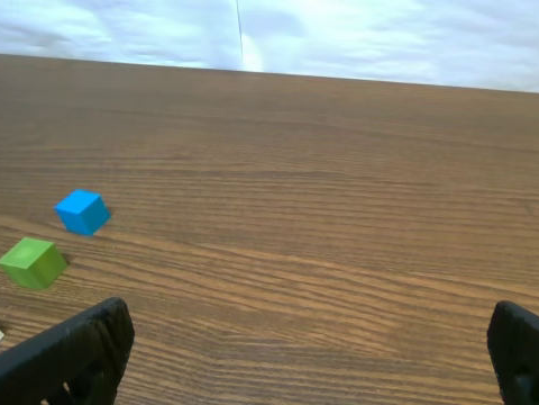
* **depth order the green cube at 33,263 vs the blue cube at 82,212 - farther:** blue cube
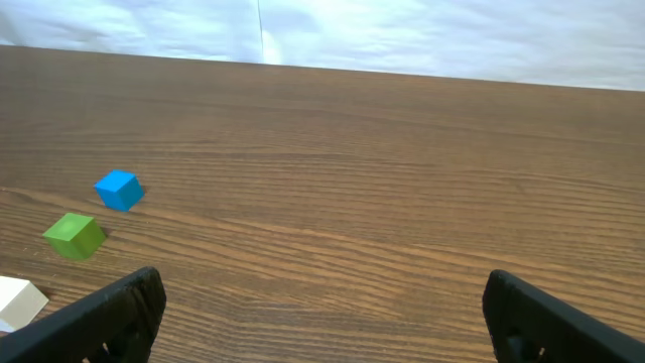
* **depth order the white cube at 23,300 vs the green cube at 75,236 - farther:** green cube
